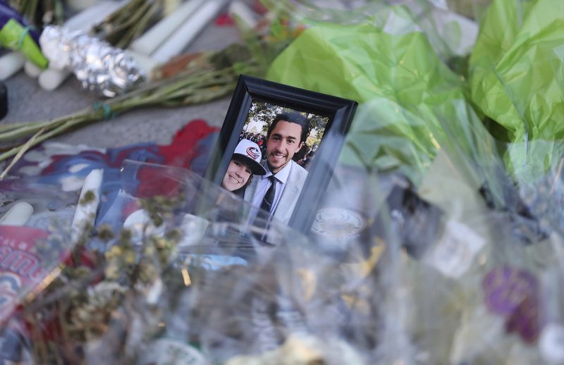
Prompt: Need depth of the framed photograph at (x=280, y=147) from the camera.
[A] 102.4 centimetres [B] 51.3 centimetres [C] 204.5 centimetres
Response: A

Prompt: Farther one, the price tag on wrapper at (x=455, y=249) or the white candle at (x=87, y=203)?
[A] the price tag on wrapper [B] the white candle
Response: B

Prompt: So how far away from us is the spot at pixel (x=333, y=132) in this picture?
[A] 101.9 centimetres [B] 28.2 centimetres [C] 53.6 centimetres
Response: A

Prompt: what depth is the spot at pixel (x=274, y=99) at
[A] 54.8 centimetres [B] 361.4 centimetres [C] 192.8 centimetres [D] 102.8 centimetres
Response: D

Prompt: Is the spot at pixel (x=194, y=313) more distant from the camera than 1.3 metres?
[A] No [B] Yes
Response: A

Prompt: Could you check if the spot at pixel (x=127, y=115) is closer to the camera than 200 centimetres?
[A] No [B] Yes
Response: B

